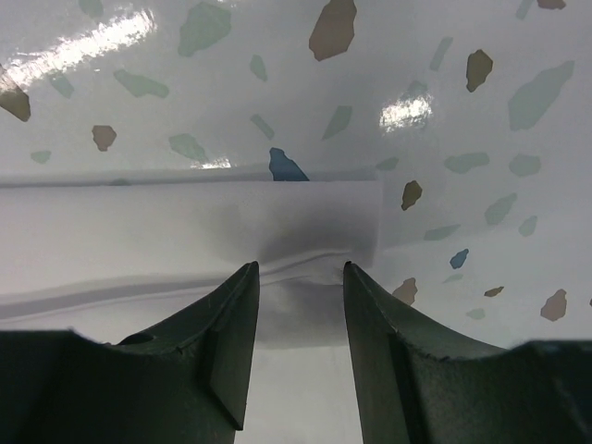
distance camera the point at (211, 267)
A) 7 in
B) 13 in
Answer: A
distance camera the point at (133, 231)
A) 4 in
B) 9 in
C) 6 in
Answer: C
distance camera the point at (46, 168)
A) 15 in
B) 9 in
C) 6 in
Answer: C
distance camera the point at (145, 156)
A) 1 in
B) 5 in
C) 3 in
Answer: B
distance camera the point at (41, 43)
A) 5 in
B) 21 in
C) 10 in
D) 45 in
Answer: A
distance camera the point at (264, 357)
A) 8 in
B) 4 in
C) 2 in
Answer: A
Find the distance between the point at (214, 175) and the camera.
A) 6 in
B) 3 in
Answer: A
